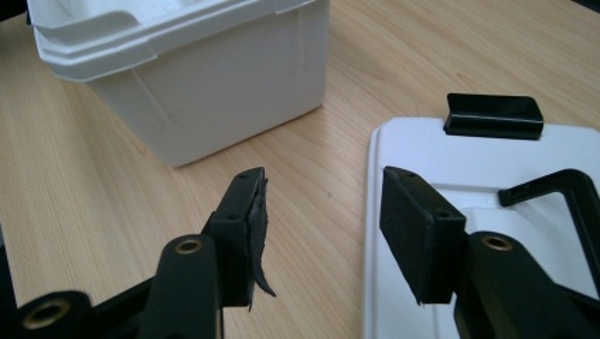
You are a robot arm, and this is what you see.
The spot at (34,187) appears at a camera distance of 27.0 centimeters.
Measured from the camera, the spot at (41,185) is 27.0 centimeters away.
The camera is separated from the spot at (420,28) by 33.9 centimeters.
